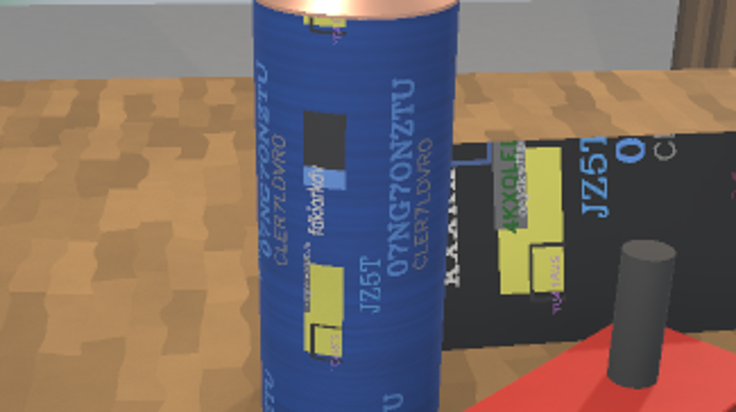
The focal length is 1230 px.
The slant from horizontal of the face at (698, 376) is 0 degrees.
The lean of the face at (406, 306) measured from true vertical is 0 degrees.
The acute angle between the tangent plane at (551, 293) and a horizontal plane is 69 degrees.
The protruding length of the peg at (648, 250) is 4.2 centimeters.
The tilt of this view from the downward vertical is 68 degrees.
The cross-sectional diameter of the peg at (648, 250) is 1.5 centimeters.
